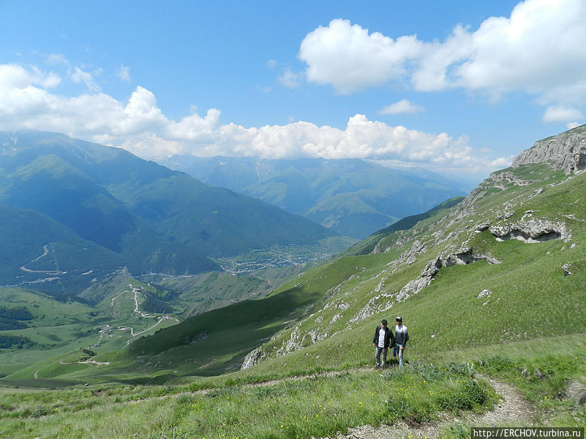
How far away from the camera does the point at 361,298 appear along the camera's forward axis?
232ft

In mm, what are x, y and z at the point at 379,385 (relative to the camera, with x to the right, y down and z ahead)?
(3928, 7588, 11562)

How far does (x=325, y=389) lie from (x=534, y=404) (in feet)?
26.3

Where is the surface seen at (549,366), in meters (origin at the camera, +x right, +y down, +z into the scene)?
(11.46, 6.56, 11.33)

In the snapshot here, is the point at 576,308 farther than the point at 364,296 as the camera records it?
No

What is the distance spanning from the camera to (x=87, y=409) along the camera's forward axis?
1923 centimetres

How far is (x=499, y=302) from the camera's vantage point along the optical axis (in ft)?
103

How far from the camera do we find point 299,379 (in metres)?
17.5

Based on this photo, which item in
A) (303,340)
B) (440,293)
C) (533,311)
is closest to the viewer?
(533,311)

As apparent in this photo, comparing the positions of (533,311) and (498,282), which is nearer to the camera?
(533,311)

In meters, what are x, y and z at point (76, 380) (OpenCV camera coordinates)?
(-65.31, 48.52, 76.62)

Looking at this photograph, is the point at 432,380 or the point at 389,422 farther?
the point at 432,380

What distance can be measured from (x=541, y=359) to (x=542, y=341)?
741 cm

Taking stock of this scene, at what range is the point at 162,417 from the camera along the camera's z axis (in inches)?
472

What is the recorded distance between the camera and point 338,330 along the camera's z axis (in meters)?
61.3

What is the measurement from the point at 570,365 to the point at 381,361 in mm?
9457

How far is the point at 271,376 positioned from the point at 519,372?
15624 millimetres

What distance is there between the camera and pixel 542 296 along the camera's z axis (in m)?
29.2

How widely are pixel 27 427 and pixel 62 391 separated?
16.5m

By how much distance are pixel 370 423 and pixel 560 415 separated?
5.47 meters

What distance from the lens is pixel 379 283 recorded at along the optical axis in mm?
71688

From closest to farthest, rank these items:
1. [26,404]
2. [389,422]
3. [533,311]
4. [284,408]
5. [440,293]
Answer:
[389,422], [284,408], [26,404], [533,311], [440,293]

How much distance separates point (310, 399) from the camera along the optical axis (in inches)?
427
